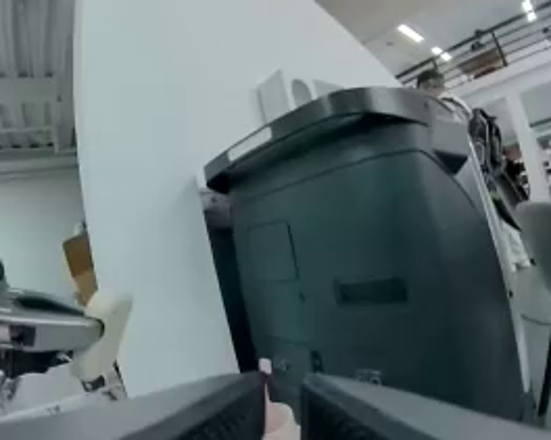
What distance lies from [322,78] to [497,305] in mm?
2292

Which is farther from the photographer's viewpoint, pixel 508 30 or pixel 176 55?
pixel 508 30

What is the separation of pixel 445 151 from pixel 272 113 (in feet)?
5.461

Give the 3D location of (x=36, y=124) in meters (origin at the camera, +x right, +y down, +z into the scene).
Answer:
(-2.497, -0.988, 2.780)

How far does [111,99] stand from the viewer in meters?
0.624

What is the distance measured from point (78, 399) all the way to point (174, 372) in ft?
1.275

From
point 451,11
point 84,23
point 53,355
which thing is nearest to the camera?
point 53,355

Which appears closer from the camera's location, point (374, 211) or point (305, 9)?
point (374, 211)

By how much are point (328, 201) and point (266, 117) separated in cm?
165.8

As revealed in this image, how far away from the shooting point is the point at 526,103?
4.513 m

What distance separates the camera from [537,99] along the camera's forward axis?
436.5 centimetres

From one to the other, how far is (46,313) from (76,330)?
3.2 centimetres

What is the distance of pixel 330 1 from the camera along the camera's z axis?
5.488m

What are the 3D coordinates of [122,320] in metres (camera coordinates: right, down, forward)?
(-0.167, 0.108, 0.316)

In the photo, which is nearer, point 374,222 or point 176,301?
point 374,222

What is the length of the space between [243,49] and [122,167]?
172.2cm

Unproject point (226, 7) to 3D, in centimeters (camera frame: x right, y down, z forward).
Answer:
(-36.2, -150.7, 196.9)

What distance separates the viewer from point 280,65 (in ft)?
7.084

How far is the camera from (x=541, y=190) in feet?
14.482

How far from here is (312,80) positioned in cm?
211.6

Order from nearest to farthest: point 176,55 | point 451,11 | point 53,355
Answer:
1. point 53,355
2. point 176,55
3. point 451,11

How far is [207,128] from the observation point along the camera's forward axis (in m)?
1.734

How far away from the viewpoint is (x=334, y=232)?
0.525m
